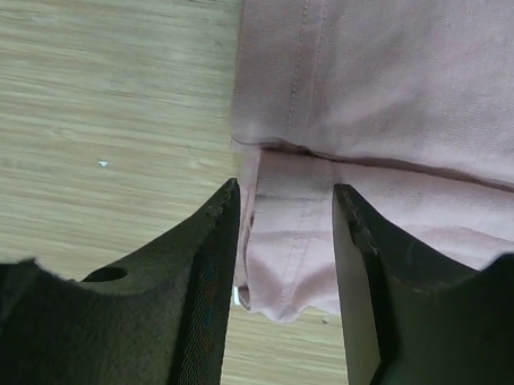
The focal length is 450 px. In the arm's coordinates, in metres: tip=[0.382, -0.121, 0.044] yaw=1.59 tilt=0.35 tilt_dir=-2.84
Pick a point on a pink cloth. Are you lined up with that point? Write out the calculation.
Pink cloth: pixel (445, 32)
Spot straight below the gripper: (294, 157)
Error right in the image ≈ 0.049 m
Error up in the image ≈ 0.048 m
Image right, in the arm's axes = (cos(yaw), sin(yaw)) = (cos(1.59), sin(1.59)) = (-0.019, 1.000)
Image up, in the arm's axes = (-sin(yaw), cos(yaw)) = (-1.000, -0.019)
Move = error right * image right + error up * image up = 0.049 * (-0.019, 1.000) + 0.048 * (-1.000, -0.019) = (-0.049, 0.048) m
Goal = tip + move = (0.382, -0.121) + (-0.049, 0.048) = (0.333, -0.073) m
Length of the move = sqrt((-0.049)^2 + 0.048^2) = 0.069 m
Lined up (within 0.02 m)? 0.069 >= 0.02, so no
